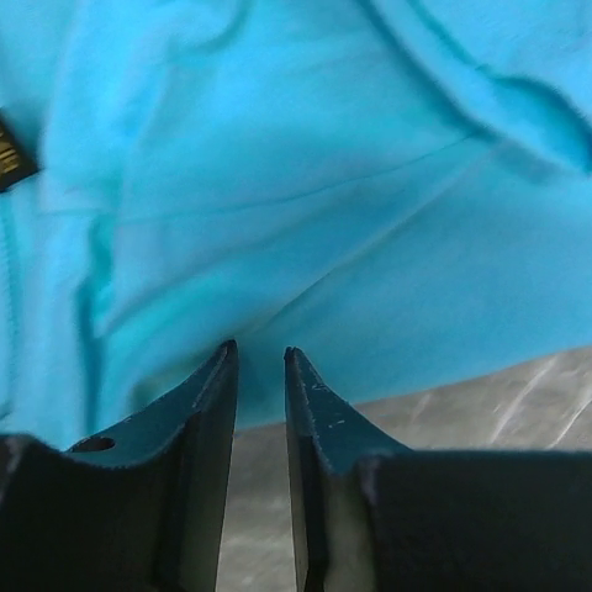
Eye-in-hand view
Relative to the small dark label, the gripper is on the right.
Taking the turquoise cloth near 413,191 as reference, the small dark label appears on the left side in the photo.
